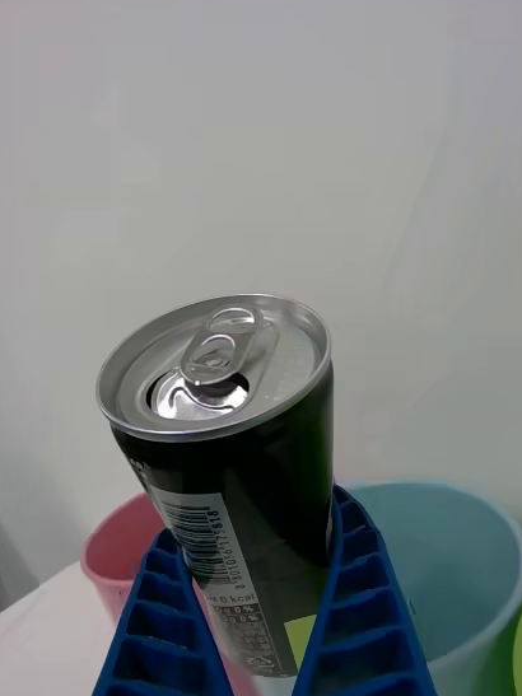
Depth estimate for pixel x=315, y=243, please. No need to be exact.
335 millimetres
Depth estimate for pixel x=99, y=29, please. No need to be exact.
399 millimetres
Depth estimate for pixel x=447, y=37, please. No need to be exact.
246 millimetres
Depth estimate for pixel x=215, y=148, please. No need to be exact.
363 millimetres
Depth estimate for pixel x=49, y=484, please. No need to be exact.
854 millimetres
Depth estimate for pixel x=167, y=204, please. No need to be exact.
417 millimetres
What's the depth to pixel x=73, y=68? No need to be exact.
435 millimetres
